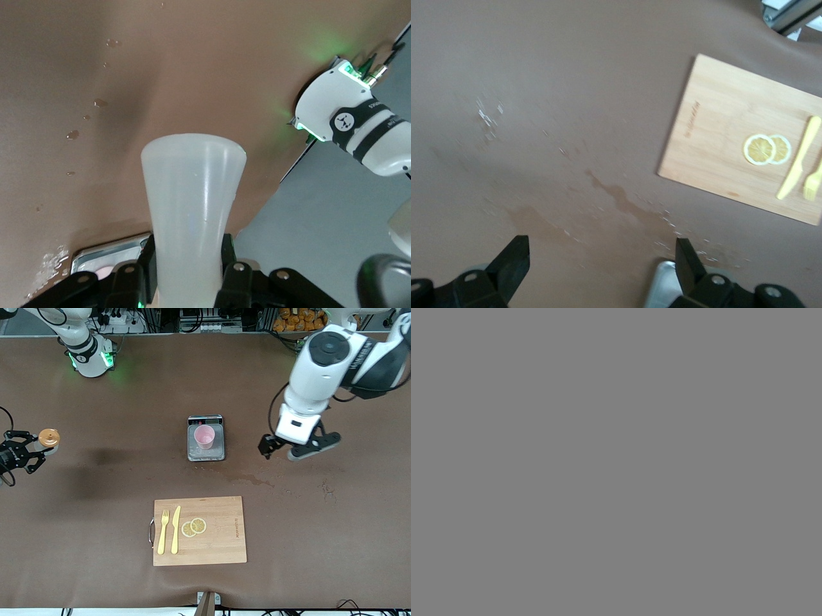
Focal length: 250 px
Q: Of the pale bottle @ (192, 218) and the point at (254, 125), is the latter farther from the camera? True or false?
A: true
Q: What's the depth of the point at (289, 120) in this frame?
A: 63.0 centimetres
Q: Is it the point at (312, 98) or the point at (80, 153) that's farther from the camera?
A: the point at (312, 98)
Q: Q: distance between the point at (244, 90) and the point at (254, 125)?
A: 11.8 centimetres
